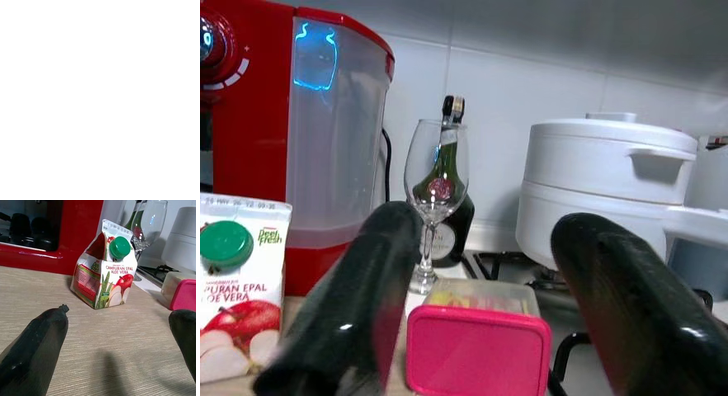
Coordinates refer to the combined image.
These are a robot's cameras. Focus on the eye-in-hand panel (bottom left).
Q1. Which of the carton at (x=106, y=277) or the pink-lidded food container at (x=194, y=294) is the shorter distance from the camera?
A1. The carton

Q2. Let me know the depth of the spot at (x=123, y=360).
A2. 152 mm

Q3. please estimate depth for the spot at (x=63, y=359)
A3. 138 mm

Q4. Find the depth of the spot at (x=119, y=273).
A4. 234 mm

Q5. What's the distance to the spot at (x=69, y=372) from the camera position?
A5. 128 mm

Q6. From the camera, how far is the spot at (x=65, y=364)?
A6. 134 mm

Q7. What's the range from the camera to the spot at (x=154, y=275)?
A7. 492 mm

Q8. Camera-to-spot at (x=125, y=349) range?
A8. 167 mm

